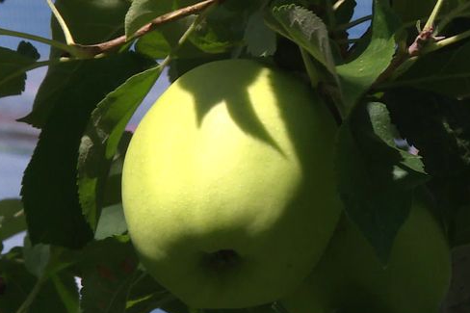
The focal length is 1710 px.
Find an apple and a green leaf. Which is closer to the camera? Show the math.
Apple: pixel (232, 185), depth ≈ 49.5 cm
Green leaf: pixel (65, 144), depth ≈ 56.9 cm
Depths: 49.5 < 56.9
Answer: apple
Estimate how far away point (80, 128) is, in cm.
56.9
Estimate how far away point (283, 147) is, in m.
0.501
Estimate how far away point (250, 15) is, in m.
0.549
